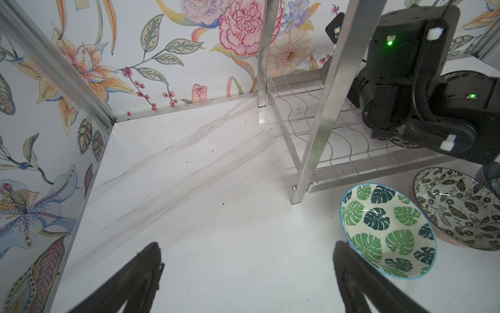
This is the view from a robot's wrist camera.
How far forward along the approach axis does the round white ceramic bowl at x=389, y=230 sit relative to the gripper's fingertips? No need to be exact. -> about 5 in
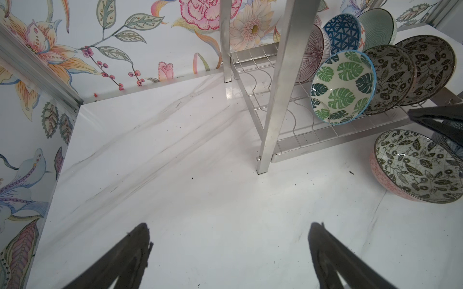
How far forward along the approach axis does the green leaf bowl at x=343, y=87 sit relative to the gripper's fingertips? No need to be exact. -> about 11 in
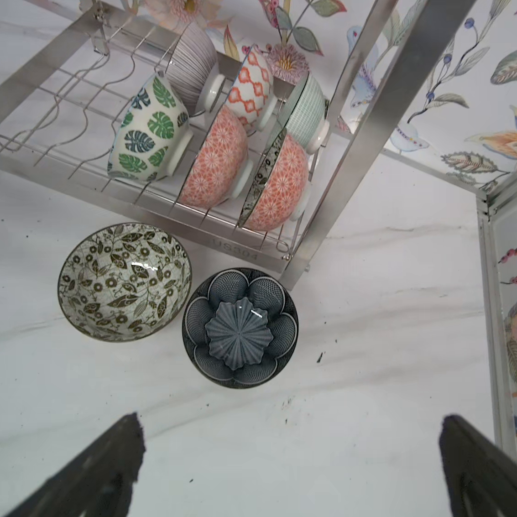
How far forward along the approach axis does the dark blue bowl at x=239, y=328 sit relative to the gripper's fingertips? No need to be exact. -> about 8 in
